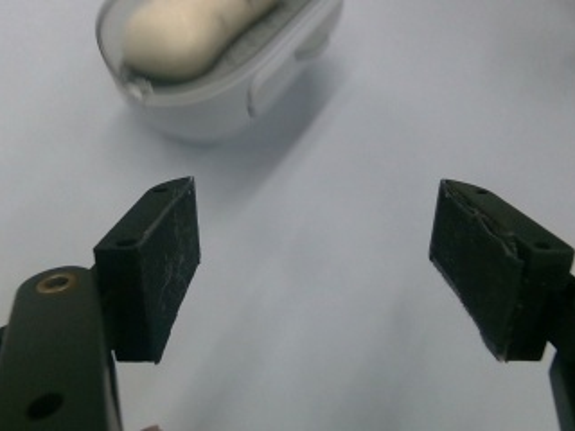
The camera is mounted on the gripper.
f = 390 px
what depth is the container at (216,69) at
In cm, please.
16.6 cm
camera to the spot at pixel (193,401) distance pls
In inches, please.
6.5 in
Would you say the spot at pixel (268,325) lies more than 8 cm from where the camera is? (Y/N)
Y
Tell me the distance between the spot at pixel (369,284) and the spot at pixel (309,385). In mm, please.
56 mm
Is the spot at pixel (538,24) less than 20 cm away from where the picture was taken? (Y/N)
N
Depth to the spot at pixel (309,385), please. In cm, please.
17.4 cm
